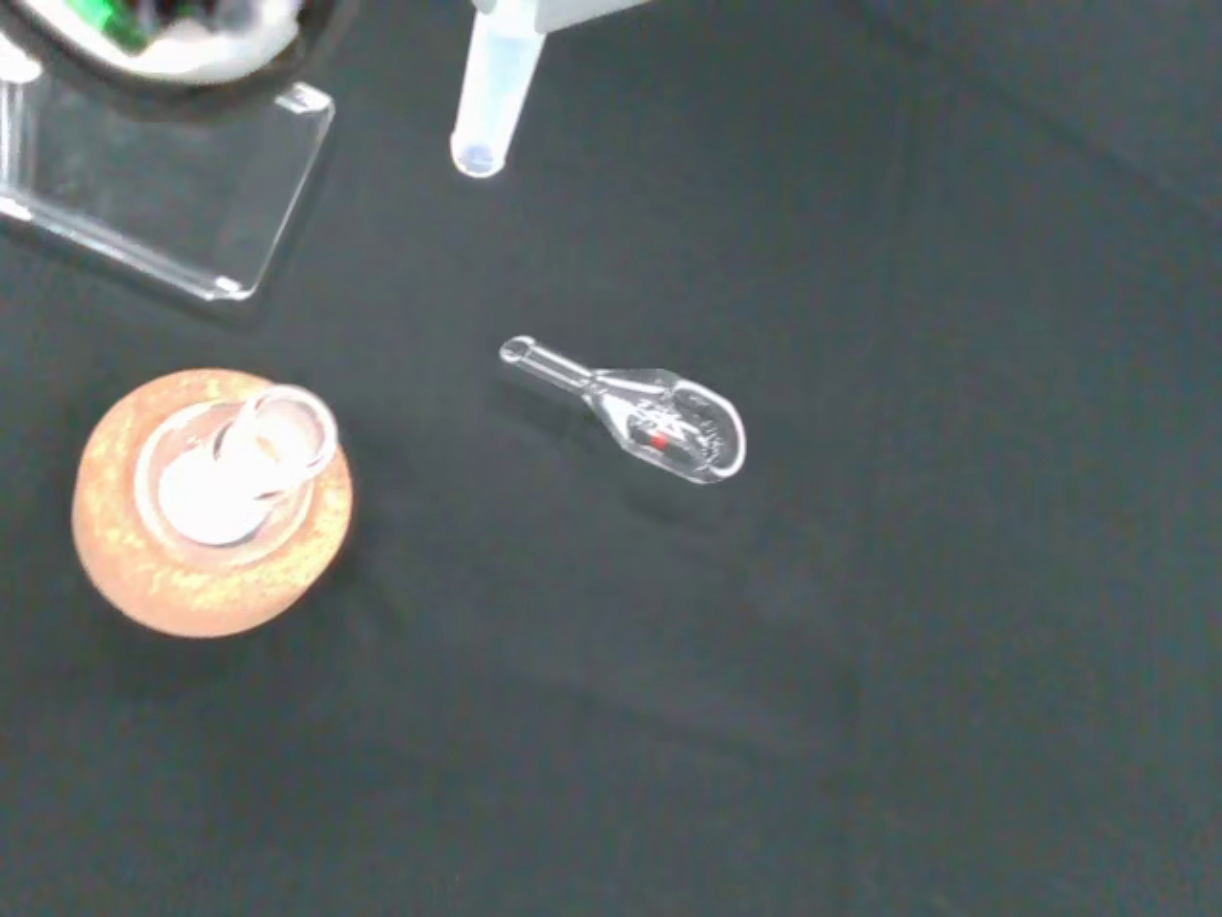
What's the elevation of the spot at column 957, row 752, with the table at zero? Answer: Its height is 0.000 m.
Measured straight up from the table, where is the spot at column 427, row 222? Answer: It's 0.000 m up.
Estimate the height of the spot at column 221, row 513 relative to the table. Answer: Its height is 0.036 m.
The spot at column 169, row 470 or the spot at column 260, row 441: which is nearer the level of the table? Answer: The spot at column 169, row 470 is lower.
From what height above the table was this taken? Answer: It's 0.383 m up.
